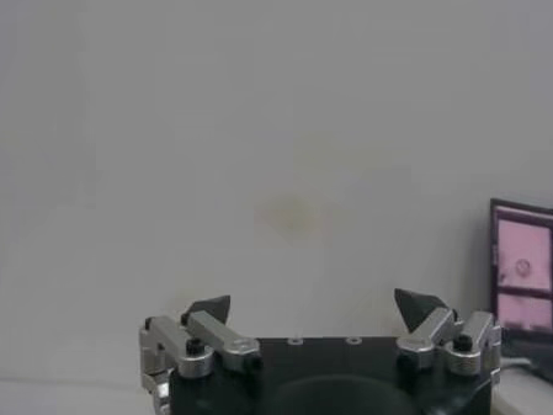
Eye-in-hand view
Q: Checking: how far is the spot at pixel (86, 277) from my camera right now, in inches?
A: 25.9 in from the camera.
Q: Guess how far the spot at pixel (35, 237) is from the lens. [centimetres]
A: Approximately 64.8 cm.
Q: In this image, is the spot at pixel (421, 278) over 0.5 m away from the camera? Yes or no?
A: yes
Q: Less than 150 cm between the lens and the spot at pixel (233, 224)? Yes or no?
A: yes
